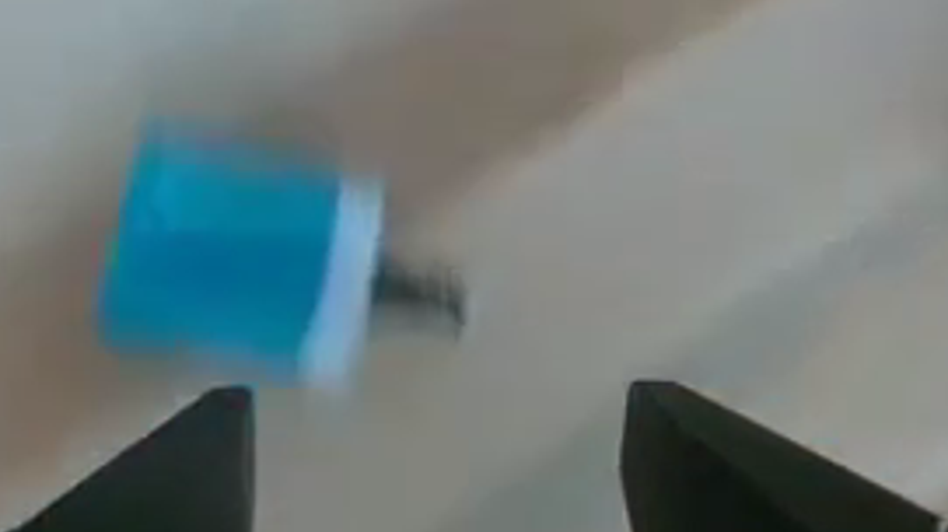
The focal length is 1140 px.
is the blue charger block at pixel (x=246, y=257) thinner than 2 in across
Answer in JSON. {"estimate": true}
